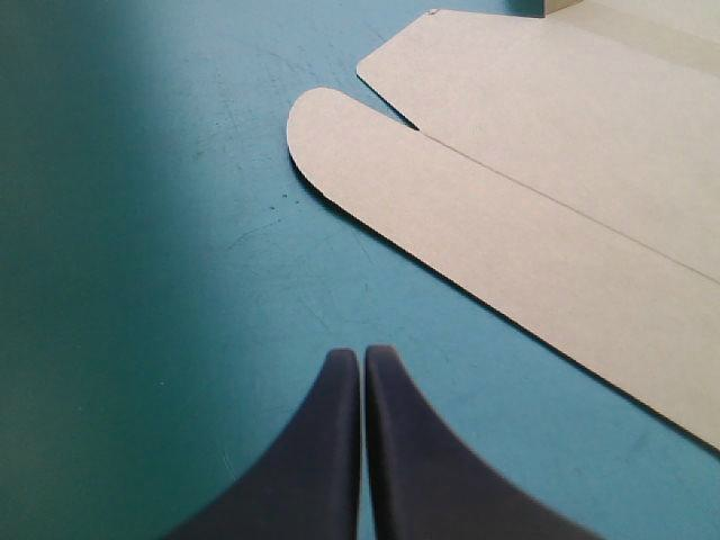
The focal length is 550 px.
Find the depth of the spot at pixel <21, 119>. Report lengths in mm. 430 millimeters
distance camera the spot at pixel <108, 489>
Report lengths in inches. 9.8 inches
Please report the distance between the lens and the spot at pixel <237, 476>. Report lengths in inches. 9.9 inches
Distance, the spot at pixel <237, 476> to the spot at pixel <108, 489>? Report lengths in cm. 5.6 centimeters
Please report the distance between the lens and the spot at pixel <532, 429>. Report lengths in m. 0.265 meters
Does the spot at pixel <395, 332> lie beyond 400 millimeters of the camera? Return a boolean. False
